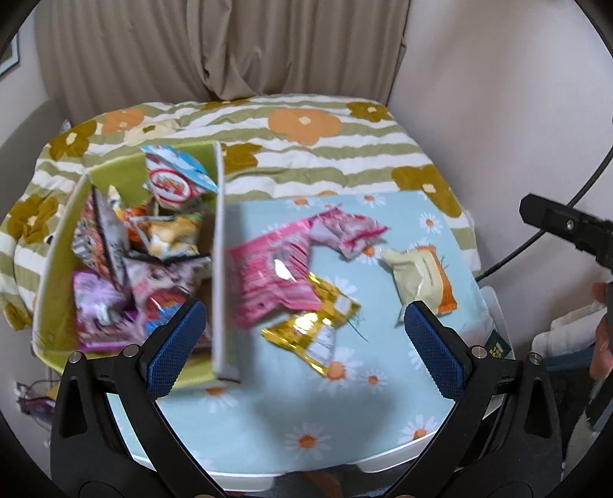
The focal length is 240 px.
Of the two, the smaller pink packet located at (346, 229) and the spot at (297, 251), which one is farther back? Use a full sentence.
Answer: Between the smaller pink packet located at (346, 229) and the spot at (297, 251), the more distant from the lens is the smaller pink packet located at (346, 229).
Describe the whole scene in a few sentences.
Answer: A small table with a daisy-patterned top stands beside a bed, holding several shiny packets and an open bin filled with more of them. The bed has a floral, wavy-striped cover, and a curtain hangs behind it. Black gripper fingers with blue pads reach in from the bottom of the view.
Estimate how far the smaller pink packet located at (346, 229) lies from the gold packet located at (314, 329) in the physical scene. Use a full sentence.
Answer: Going straight from the gold packet located at (314, 329) to the smaller pink packet located at (346, 229) covers 15.0 centimetres.
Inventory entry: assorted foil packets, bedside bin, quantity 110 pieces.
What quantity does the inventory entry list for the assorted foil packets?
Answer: The entry lists 110 pieces.
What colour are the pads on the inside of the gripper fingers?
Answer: Dark blue
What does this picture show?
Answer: It shows a robot gripper over a flowery table with loose snack-like packets and a bin full of packets, next to a bed.
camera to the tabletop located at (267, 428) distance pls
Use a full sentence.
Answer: Looking through the camera, the tabletop located at (267, 428) is about 20.7 centimetres away.
